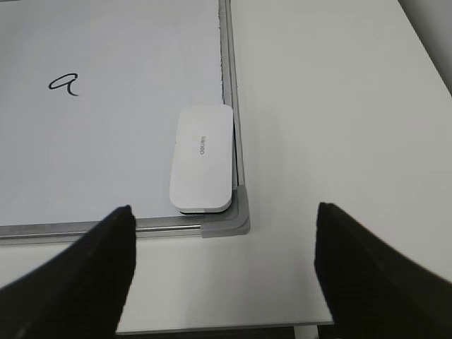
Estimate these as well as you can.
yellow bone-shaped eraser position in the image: Yellow bone-shaped eraser not found.
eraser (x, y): x=203, y=157
